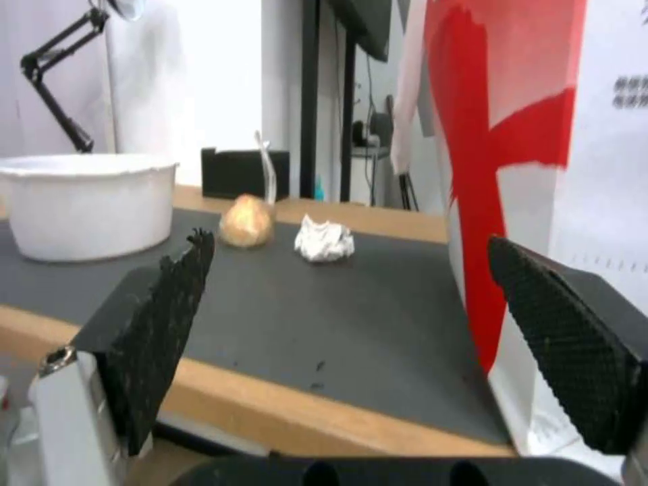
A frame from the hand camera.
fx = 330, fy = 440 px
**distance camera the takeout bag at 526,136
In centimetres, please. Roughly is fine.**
About 18cm from the camera.

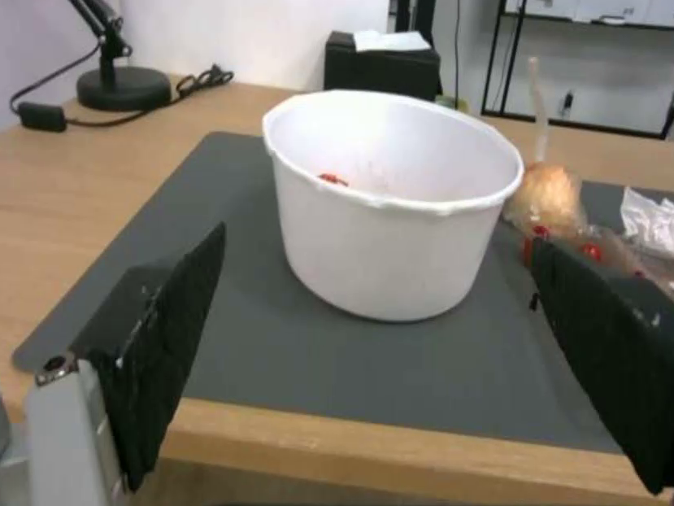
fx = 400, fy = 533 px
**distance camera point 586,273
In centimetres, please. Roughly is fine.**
About 9cm from the camera.

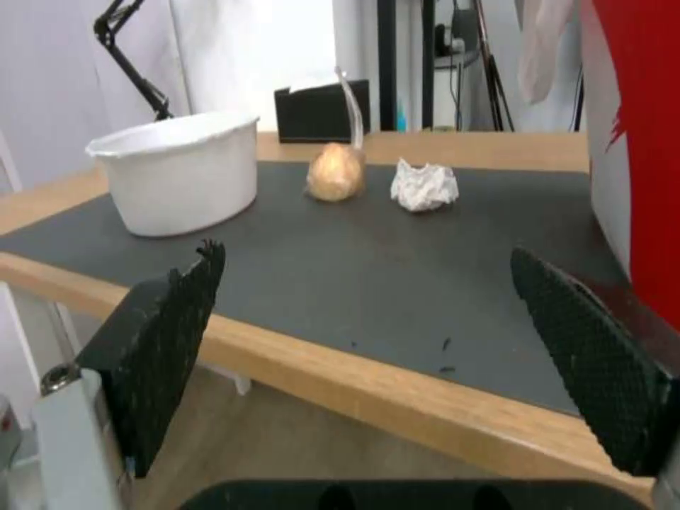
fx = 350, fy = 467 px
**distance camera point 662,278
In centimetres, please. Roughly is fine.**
About 19cm from the camera.

